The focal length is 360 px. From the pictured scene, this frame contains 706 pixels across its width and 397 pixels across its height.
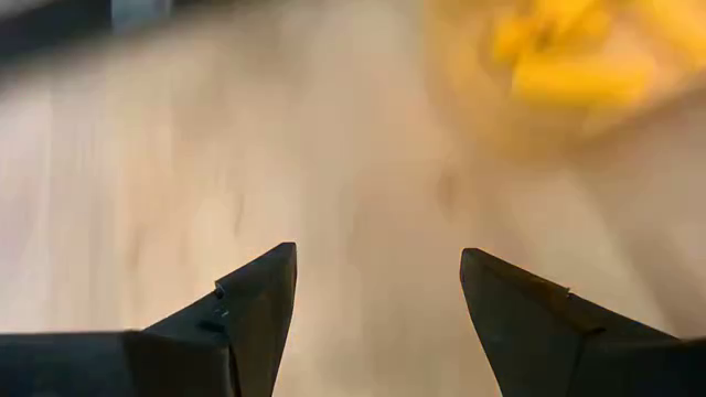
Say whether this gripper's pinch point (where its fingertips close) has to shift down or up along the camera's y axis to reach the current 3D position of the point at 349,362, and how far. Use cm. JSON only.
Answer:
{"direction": "down", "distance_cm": 6.3}

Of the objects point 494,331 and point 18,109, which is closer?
point 494,331

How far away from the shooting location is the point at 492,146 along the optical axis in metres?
0.213

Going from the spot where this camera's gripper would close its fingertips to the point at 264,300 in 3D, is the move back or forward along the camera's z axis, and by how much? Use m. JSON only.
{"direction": "back", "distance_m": 0.034}

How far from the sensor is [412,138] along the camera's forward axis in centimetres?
22.4

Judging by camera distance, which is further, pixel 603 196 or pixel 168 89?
pixel 168 89

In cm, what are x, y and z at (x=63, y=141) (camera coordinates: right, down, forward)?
(-21.8, -4.5, 26.3)

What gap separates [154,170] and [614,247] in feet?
0.923

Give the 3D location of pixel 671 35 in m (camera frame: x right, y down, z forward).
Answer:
(0.196, -0.104, 0.221)

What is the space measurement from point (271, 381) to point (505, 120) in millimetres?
196

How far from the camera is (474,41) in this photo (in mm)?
242

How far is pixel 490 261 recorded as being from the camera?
0.306ft

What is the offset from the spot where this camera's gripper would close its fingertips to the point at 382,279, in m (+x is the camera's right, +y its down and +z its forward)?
(0.004, 0.023, 0.085)

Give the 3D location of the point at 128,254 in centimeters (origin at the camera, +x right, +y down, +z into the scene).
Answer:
(-14.2, 3.3, 22.2)

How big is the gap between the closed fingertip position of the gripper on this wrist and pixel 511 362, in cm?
4.2

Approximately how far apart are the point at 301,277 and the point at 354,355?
5.1cm

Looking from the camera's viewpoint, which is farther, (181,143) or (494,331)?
(181,143)

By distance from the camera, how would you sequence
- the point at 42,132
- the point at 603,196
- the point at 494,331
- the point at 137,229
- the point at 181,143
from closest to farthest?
the point at 494,331 < the point at 603,196 < the point at 137,229 < the point at 181,143 < the point at 42,132

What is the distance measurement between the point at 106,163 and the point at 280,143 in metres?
0.128

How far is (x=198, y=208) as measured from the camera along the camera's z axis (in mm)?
227

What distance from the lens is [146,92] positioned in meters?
0.270

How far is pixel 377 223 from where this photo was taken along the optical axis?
207mm

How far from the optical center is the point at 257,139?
0.786ft

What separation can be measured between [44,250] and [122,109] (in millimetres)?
111

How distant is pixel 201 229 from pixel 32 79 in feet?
0.726

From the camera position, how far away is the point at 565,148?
20.6 centimetres

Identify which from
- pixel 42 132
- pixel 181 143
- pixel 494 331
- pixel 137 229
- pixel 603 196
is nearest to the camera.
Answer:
pixel 494 331
